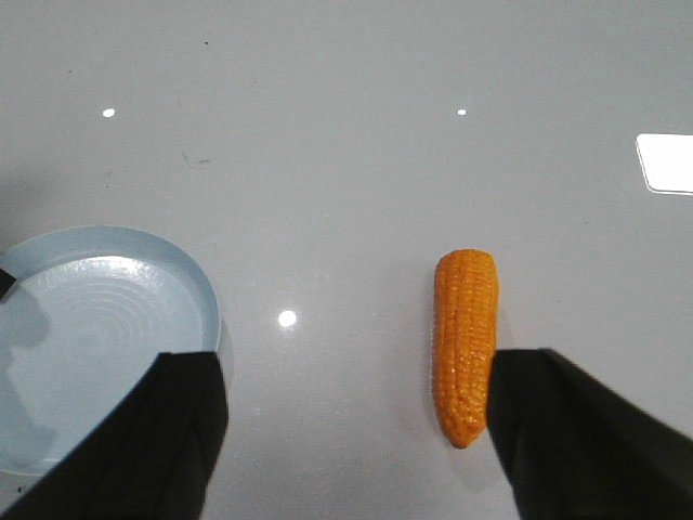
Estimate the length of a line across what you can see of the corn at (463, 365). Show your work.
True size ≈ 13.2 cm
Endpoints: (461, 448), (467, 249)
Size in the image = √((467 - 461)² + (448 - 249)²) = 199 px
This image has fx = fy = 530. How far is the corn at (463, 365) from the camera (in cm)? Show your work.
Distance = focal length · true size / size in the image = 530 · 13.2 / 199 = 35.2 cm
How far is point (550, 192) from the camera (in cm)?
46.1
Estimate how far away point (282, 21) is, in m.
0.67
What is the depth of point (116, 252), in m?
0.45
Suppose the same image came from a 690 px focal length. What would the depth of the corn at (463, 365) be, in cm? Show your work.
Distance = focal length · true size / size in the image = 690 · 13.2 / 199 = 45.8 cm
